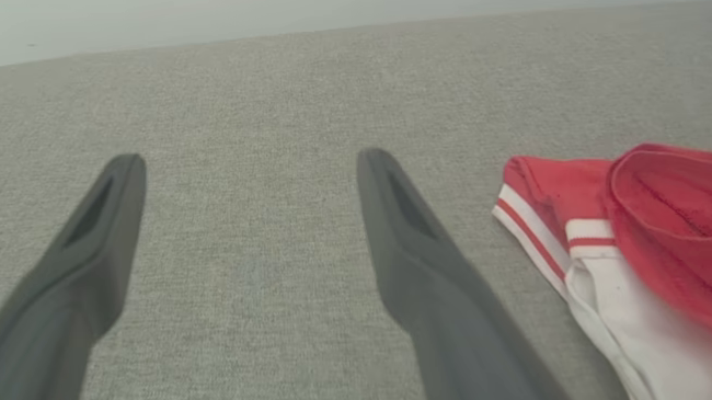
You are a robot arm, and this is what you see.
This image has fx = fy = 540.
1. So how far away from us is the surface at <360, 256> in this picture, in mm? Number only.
253
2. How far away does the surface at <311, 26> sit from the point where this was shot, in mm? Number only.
668
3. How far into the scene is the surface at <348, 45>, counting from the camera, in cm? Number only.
43.8
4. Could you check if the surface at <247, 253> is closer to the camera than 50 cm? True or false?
True.
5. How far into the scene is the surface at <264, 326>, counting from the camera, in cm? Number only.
22.8
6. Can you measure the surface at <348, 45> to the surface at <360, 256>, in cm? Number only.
24.0
